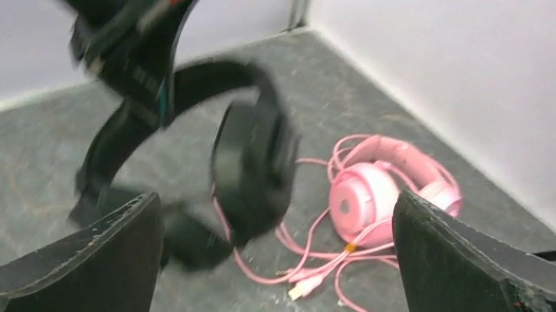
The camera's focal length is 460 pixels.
Query: Suppose the robot picks up the black headset located at (257, 140), then the pink headphones located at (364, 193). Which way does its hand move between the picks, left or right?
Result: right
Query: If I'm looking into the lens and want the black headset located at (257, 140) moved next to the pink headphones located at (364, 193), do I move it to my left or right?
Result: left
Query: Scanning this photo from bottom to top, which do you reach first, the pink headphones located at (364, 193) or the black headset located at (257, 140)?
Result: the pink headphones
